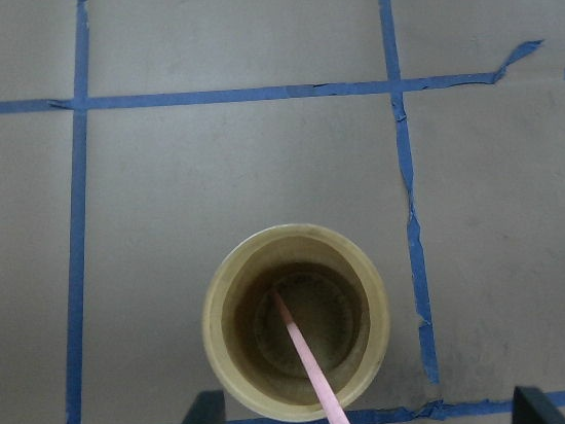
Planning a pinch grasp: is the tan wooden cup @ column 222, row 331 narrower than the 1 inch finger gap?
no
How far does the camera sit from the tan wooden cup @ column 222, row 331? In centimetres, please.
~21.3 centimetres
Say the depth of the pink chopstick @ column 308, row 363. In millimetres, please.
~223 millimetres
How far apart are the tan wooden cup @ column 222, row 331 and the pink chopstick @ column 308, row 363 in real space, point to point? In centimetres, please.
~4.3 centimetres
